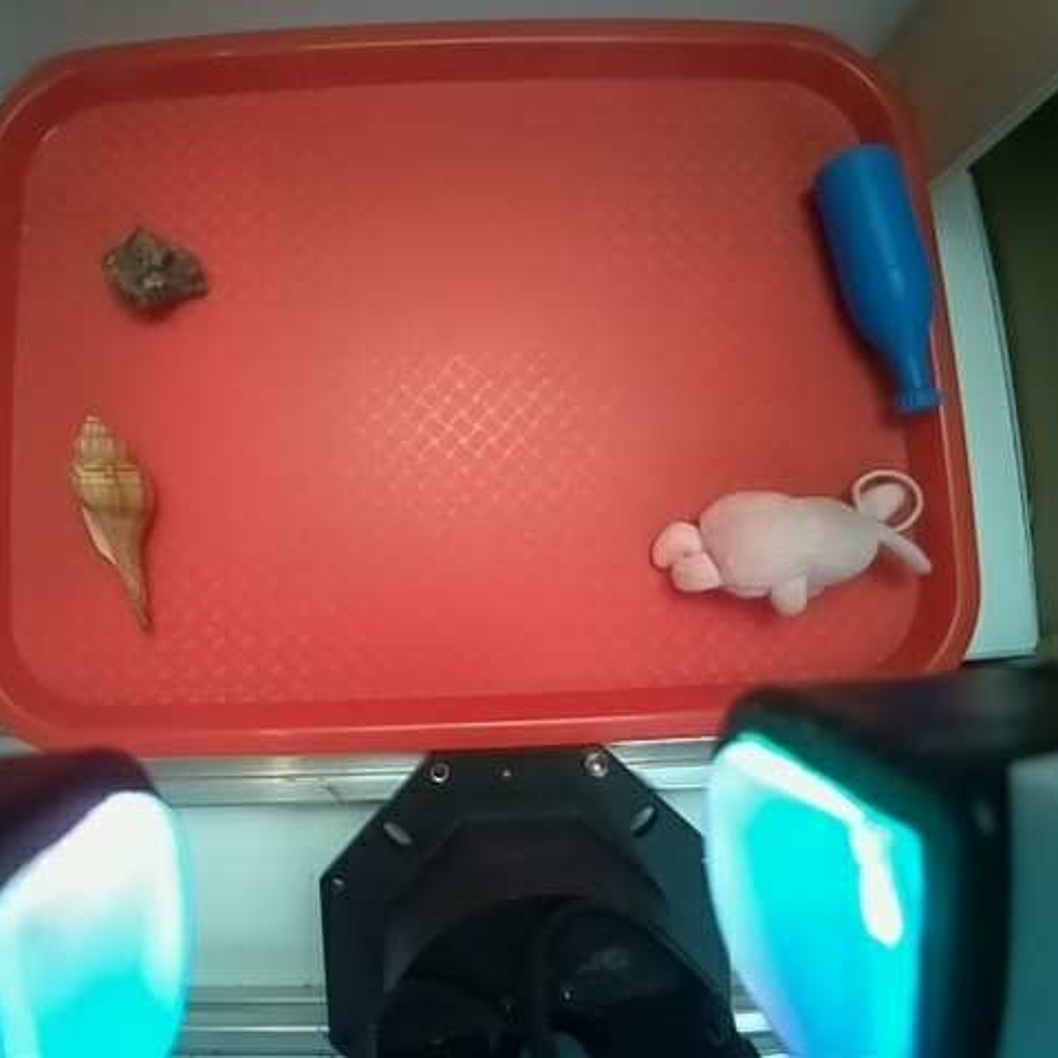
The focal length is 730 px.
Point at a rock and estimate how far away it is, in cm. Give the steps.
Position in the image: (150, 267)
Opposite edges: (109, 252), (200, 297)
Apparent size = √((200 - 109)² + (297 - 252)²) = 102 px
Real size ≈ 3.8 cm
Depth = focal length · real size / apparent size = 730 · 3.8 / 102 = 27.2 cm
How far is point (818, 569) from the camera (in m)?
0.278
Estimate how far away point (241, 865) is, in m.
0.284
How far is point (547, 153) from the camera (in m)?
0.307
